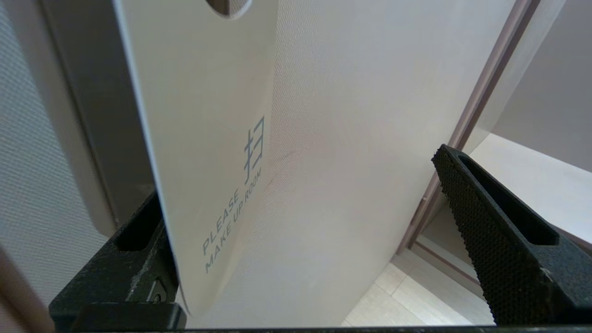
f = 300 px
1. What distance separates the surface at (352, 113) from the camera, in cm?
About 34.1 cm from the camera.
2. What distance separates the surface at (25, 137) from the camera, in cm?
About 12.8 cm from the camera.
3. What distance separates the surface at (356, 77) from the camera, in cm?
About 31.1 cm from the camera.
